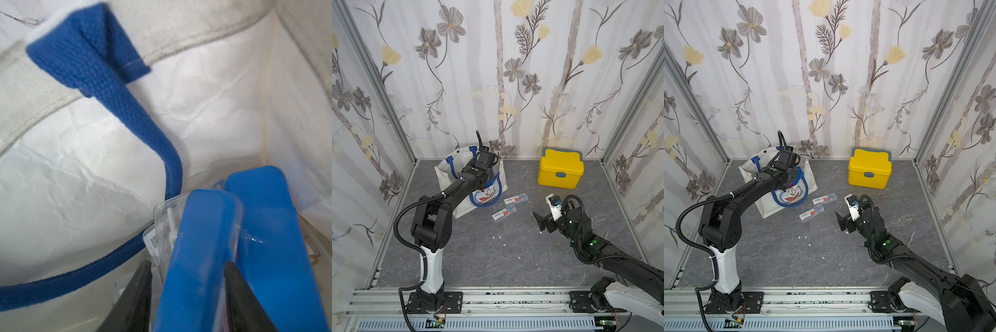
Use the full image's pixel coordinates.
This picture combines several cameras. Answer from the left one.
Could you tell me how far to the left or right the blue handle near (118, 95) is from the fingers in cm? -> Left 3.2 centimetres.
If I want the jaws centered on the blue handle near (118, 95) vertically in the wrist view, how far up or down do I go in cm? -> Up 7.6 centimetres.
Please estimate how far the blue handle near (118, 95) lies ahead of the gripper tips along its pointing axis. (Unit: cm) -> About 2.7 centimetres.
